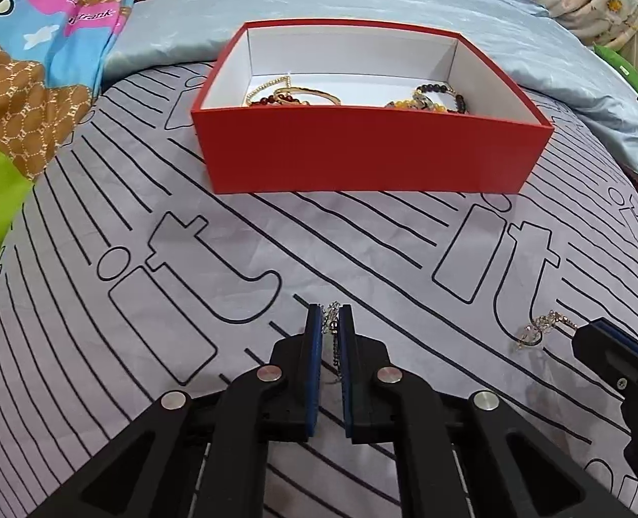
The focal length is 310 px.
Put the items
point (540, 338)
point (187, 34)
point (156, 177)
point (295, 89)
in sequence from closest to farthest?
point (540, 338)
point (156, 177)
point (295, 89)
point (187, 34)

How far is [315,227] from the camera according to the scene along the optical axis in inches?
7.24

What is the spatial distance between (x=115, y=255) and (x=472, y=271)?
8.72 inches

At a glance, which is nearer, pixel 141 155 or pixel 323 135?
pixel 323 135

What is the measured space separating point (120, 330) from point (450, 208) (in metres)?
0.217

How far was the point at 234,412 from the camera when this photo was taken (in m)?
0.067

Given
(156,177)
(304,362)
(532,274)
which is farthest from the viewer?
(156,177)

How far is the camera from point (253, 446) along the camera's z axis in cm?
5.8

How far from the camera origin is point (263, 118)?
14.8cm

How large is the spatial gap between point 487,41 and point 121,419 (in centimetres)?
57.4

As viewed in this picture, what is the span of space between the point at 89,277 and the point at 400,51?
13.51 inches

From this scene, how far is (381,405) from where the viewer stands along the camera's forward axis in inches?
2.91

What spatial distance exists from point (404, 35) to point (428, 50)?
33 millimetres

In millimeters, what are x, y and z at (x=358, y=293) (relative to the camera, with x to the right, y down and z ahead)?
(21, 18, 163)

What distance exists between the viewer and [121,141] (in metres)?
0.231

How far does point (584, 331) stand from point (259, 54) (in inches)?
13.80

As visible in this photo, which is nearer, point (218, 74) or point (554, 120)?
point (218, 74)

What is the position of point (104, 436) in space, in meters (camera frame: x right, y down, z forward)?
(-0.111, 0.096, 0.115)

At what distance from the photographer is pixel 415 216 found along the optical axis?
189 millimetres

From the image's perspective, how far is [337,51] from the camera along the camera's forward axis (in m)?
0.268

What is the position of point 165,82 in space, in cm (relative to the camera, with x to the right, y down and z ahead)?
(-18.1, -19.9, 28.8)

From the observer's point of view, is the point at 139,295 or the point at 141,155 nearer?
the point at 139,295

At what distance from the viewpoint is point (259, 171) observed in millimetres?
182
